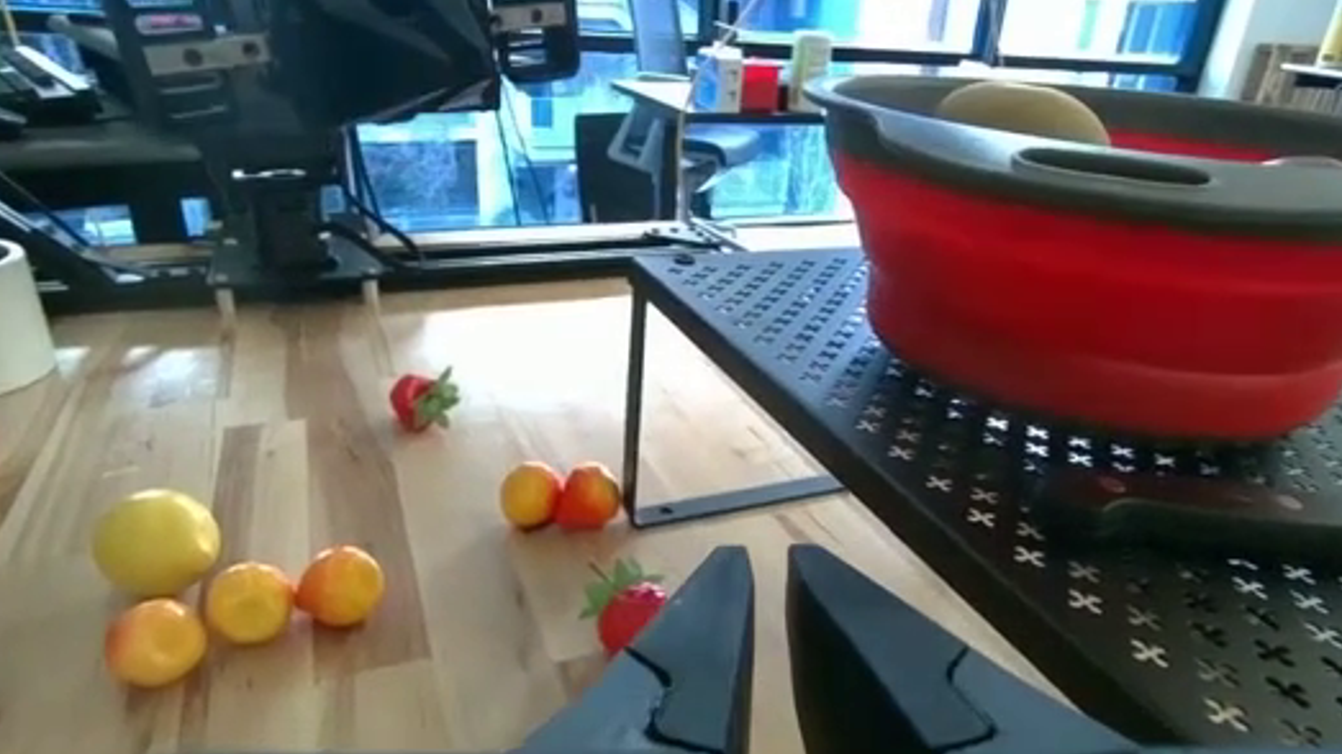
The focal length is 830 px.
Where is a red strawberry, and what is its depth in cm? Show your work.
Pixel: (424, 396)
Edge pixels: (394, 407), (457, 395)
Size in pixels = sqrt((457 - 394)^2 + (407 - 395)^2) = 64 px
Real size ≈ 3.8 cm
Depth = focal length * real size / size in pixels = 830 * 3.8 / 64 = 49.3 cm
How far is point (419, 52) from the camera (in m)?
0.291
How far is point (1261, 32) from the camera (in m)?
3.705
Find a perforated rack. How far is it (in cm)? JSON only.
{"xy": [1245, 650], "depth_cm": 15.4}
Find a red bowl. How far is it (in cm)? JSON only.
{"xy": [1122, 288], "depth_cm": 18.4}
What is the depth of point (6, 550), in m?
0.371
